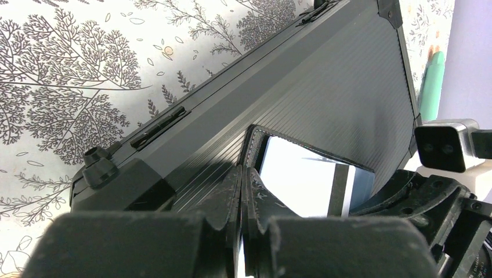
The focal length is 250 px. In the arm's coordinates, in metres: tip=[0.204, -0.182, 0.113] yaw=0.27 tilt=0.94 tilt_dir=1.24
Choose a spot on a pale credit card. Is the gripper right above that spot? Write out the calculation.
Pale credit card: at (299, 179)
Going straight down, the gripper lands at: (175, 148)
Gap right in the image ≈ 0.043 m
Gap up in the image ≈ -0.011 m
Image right, in the arm's axes = (cos(yaw), sin(yaw)) = (cos(0.27), sin(0.27)) = (0.964, 0.267)
Image up, in the arm's axes = (-sin(yaw), cos(yaw)) = (-0.267, 0.964)
Move = gap right * image right + gap up * image up = 0.043 * (0.964, 0.267) + (-0.011) * (-0.267, 0.964) = (0.044, 0.001) m
Target = tip + move = (0.204, -0.182) + (0.044, 0.001) = (0.248, -0.181) m
Distance to move = sqrt(0.044^2 + 0.001^2) = 0.044 m
Lined up (within 0.02 m)? 0.044 >= 0.02, so no
